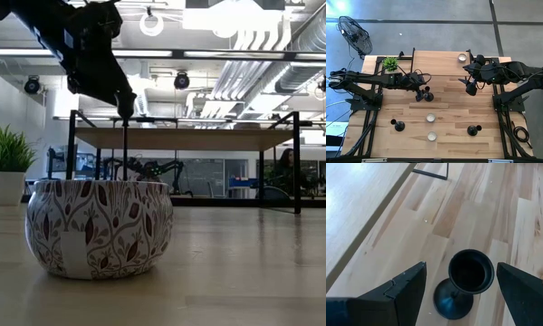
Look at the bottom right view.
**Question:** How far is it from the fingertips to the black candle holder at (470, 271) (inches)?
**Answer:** About 0.5 in.

